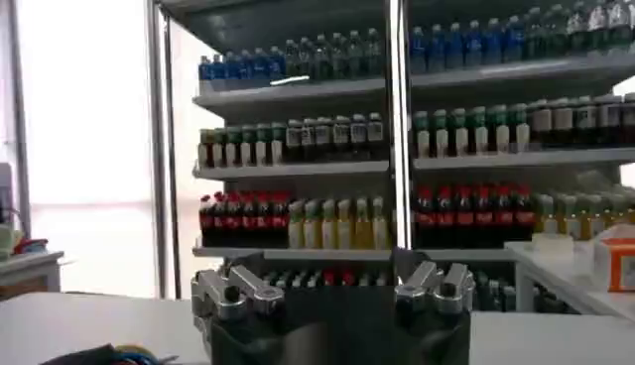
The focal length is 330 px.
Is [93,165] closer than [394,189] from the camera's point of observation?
No

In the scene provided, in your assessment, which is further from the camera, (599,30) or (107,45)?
(107,45)

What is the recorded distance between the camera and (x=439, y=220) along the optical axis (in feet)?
4.258

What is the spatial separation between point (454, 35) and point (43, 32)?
3.024m

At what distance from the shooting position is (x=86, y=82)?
2.451m

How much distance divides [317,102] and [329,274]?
2.578ft

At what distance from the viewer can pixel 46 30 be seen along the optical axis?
252.9 cm

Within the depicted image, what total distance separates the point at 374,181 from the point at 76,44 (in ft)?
8.203

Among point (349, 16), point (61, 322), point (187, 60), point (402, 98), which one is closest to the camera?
point (61, 322)

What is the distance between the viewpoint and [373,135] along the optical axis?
4.559 feet

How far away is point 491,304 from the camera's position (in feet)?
4.084

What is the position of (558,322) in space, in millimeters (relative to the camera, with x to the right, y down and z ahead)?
(373, 211, 512)

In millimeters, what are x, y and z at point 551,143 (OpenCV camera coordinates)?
(901, -178, 1274)

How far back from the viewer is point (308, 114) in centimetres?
170.2

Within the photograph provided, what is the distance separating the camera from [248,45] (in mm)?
1767

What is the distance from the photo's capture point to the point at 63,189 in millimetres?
2523

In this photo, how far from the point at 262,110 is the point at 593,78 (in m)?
1.452

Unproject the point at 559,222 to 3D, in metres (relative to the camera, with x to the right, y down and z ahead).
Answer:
(0.879, 0.125, 1.201)

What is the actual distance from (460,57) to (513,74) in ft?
0.707

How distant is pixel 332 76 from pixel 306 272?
908 mm

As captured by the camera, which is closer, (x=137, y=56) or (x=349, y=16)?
(x=349, y=16)

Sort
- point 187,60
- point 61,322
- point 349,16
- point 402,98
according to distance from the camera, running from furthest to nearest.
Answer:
point 187,60 → point 349,16 → point 402,98 → point 61,322

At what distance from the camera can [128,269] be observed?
239.6cm
